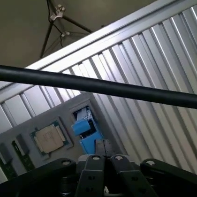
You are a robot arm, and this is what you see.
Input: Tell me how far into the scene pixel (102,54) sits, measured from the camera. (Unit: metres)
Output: About 0.332 metres.
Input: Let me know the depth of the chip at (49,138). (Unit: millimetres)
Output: That's 312 millimetres.
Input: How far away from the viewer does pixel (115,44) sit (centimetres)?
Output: It's 33.2 centimetres away.
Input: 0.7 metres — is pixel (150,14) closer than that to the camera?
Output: Yes.
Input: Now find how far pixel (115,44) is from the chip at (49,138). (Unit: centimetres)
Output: It comes to 20.2 centimetres.
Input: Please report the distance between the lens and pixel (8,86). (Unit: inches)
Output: Depth: 12.8 inches.
